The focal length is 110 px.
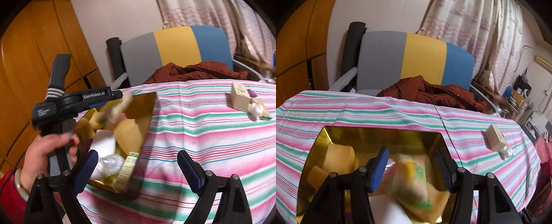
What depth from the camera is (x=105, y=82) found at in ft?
4.806

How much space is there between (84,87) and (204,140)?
1.250m

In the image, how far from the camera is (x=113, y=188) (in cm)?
13.3

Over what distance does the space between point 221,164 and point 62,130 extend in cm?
26.2

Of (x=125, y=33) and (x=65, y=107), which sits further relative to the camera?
(x=125, y=33)

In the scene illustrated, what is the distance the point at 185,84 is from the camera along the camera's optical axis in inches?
15.65

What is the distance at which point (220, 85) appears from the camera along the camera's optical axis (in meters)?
0.311

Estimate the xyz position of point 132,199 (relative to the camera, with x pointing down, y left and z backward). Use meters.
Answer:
(0.132, 0.008, -0.142)

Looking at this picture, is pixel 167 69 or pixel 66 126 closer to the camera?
pixel 66 126

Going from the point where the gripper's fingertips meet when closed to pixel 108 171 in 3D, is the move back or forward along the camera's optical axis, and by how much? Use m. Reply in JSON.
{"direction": "forward", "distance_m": 0.038}

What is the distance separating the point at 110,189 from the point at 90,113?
326 mm

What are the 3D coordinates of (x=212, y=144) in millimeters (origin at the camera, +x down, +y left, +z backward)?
(47, -149, -168)

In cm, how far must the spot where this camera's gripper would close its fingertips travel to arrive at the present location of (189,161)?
6.5

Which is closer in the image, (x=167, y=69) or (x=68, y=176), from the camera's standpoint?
(x=68, y=176)

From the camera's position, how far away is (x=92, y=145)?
0.728 ft

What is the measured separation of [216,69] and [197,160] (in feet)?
1.803

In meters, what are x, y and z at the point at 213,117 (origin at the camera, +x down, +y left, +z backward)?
(-0.008, -0.189, -0.214)

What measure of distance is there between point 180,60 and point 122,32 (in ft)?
2.538

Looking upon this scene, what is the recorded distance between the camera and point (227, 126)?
17.8 cm

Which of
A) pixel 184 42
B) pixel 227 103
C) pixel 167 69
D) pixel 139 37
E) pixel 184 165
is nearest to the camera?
pixel 184 165

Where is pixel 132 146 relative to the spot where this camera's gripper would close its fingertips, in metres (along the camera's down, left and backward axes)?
(0.014, 0.010, -0.076)

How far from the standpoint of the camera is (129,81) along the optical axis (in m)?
1.054

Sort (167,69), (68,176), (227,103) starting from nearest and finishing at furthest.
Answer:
(68,176) < (227,103) < (167,69)

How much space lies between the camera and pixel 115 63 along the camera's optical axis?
1061 millimetres

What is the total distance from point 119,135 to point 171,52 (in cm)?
91.2

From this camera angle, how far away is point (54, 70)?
100 millimetres

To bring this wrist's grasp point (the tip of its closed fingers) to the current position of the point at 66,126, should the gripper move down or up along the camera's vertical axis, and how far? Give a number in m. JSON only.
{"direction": "up", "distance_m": 0.028}
